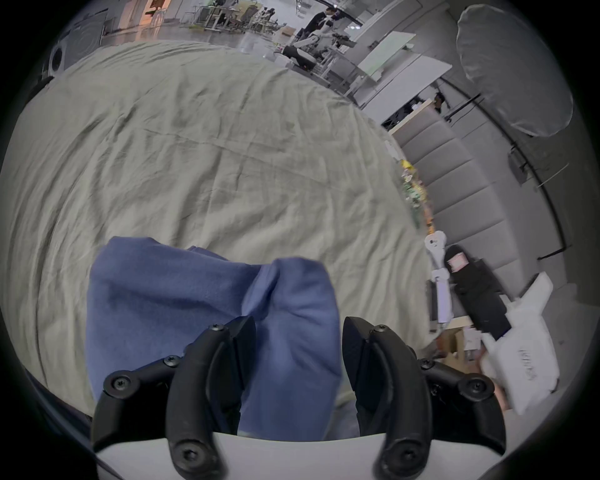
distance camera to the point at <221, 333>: 0.08m
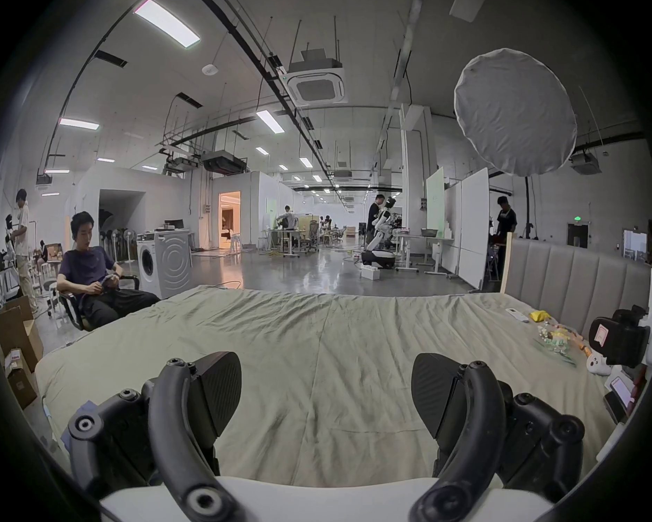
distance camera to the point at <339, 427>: 0.28m
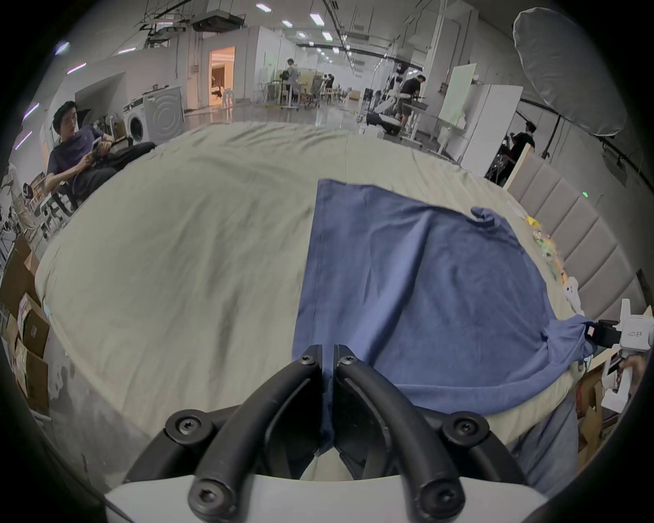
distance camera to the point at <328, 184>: 0.39m
